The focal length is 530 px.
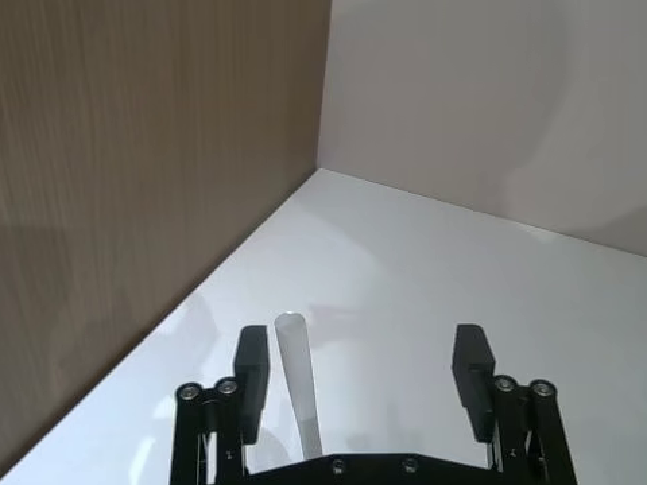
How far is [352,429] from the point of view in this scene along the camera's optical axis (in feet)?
1.238

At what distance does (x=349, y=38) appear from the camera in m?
0.621

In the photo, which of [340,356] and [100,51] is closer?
[100,51]

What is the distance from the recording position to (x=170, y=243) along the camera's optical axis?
43.8 cm

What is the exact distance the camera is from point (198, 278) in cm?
50.4

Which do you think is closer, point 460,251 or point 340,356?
point 340,356

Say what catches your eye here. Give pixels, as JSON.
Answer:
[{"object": "straw", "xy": [298, 381]}]

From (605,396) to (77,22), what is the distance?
46.4cm

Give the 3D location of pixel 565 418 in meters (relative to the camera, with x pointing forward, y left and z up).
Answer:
(0.407, -0.189, -0.137)

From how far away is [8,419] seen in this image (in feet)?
1.058

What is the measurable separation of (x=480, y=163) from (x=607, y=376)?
293 millimetres

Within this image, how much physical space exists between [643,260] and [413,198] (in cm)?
29.0

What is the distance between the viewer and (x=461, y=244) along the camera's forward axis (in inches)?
23.94

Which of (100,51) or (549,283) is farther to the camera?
(549,283)

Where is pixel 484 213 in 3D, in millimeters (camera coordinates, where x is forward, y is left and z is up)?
(678, -208, 37)

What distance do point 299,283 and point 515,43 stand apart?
0.342 meters

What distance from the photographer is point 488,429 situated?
0.155 m

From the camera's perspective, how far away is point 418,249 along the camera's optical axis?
23.20 inches
